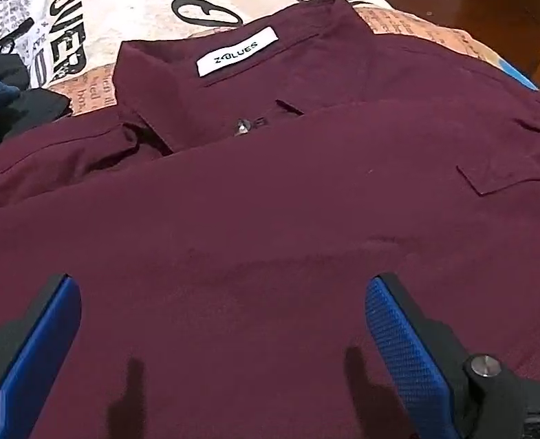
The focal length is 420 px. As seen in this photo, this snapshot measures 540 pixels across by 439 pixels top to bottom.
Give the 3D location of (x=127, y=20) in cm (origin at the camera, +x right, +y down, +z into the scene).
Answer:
(-11.9, -16.8, 31.5)

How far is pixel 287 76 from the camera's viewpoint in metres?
0.27

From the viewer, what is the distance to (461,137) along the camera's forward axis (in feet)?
0.76

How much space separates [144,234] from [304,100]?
0.415ft

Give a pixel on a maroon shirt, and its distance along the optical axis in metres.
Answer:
(292, 220), 0.209 metres

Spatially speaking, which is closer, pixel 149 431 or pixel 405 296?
pixel 405 296

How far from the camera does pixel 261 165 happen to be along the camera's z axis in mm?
229

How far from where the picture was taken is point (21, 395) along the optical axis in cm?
6.8

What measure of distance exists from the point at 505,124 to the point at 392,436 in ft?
0.68

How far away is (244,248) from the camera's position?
0.20m

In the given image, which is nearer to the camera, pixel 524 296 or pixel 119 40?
pixel 524 296

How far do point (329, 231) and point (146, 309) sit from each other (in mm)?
93

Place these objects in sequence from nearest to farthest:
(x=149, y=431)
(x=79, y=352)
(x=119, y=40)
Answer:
(x=149, y=431) → (x=79, y=352) → (x=119, y=40)

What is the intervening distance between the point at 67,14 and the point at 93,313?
0.977ft

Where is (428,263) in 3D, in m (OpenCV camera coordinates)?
(0.073, 0.021, 0.184)

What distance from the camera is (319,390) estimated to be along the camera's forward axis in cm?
16.1

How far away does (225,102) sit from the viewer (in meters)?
0.27

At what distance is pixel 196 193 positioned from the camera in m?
0.22
